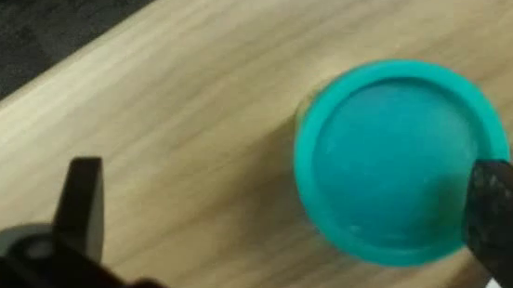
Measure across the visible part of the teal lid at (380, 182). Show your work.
Physical size ≈ 5.1 cm
Endpoints: (344, 250), (443, 67)
Apparent size = √((443 - 344)² + (250 - 67)²) = 208 px
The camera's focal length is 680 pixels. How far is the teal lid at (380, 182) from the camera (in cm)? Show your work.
Distance from the camera = focal length · physical size / apparent size = 680 · 5.1 / 208 = 16.7 cm
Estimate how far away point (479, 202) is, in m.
0.154
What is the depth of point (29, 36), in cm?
134.8
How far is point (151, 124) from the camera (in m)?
0.226
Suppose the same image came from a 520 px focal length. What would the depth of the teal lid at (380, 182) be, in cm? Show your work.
Distance from the camera = focal length · physical size / apparent size = 520 · 5.1 / 208 = 12.8 cm
